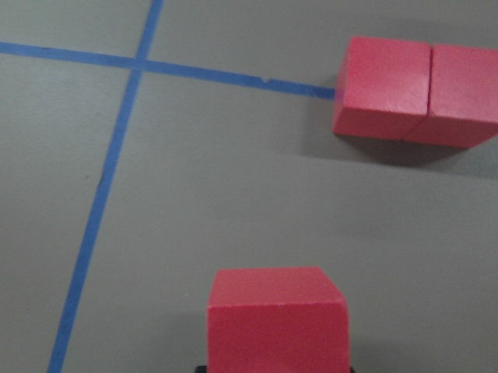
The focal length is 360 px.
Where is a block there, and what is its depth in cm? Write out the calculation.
Position in the image: (277, 320)
Opposite edges: (208, 320), (347, 320)
Apparent size = 347 − 208 = 139 px
Actual size ≈ 4.9 cm
Depth = focal length × actual size ÷ apparent size = 360 × 4.9 ÷ 139 = 12.7 cm
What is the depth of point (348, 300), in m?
0.248
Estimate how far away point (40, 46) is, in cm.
30.0
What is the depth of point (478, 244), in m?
0.248
